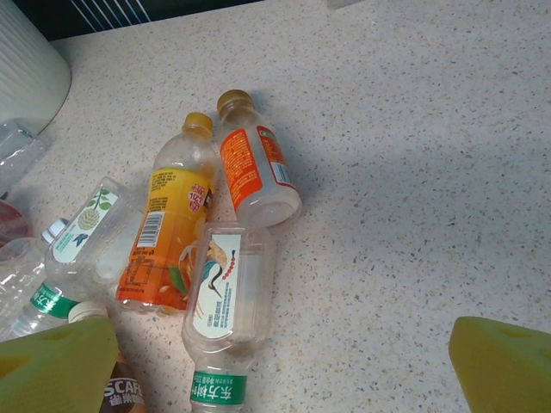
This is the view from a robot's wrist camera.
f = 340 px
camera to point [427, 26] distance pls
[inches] roughly 15.0 inches
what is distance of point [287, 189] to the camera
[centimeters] roughly 27.7 centimeters
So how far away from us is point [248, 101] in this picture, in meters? roughly 0.354 meters
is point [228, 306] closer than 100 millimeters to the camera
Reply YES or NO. NO
